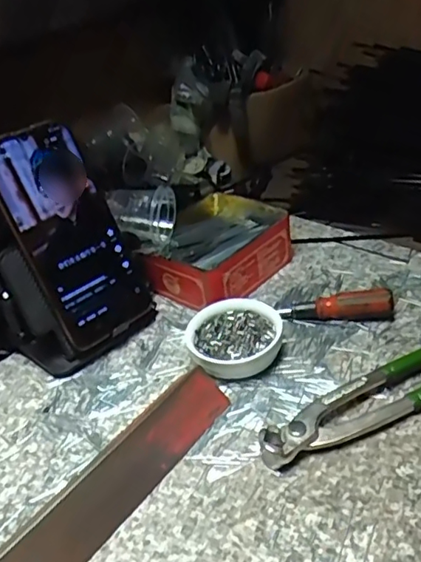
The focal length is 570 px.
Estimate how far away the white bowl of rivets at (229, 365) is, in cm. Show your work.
Opposite edges: (183, 338), (282, 338)
True size: about 7.5 cm
Size in the image = 282 - 183 = 99 px
Depth = focal length * true size / size in the image = 570 * 7.5 / 99 = 43.2 cm
